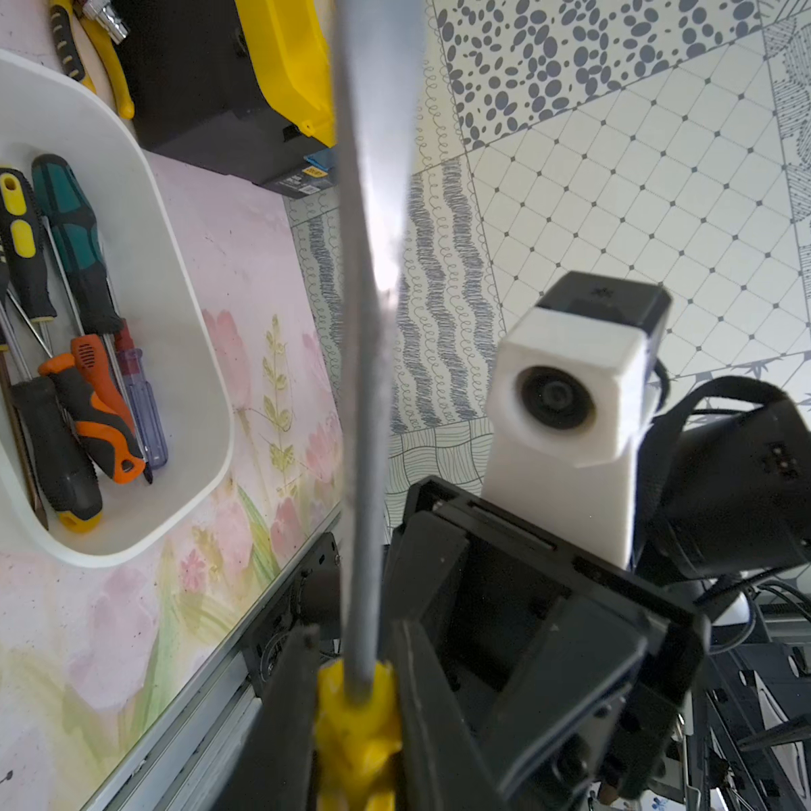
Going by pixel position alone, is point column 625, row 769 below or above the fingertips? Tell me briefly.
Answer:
In the camera image, point column 625, row 769 is below the fingertips.
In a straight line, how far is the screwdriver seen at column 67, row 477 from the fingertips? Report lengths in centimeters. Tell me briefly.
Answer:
About 23.0 centimeters from the screwdriver seen at column 67, row 477.
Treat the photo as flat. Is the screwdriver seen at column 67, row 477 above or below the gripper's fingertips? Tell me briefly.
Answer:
In the photo, the screwdriver seen at column 67, row 477 is above the gripper's fingertips.
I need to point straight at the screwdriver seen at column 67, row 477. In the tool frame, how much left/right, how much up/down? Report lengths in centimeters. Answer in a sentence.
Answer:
You'd move 16.3 centimeters left and 6.8 centimeters down.
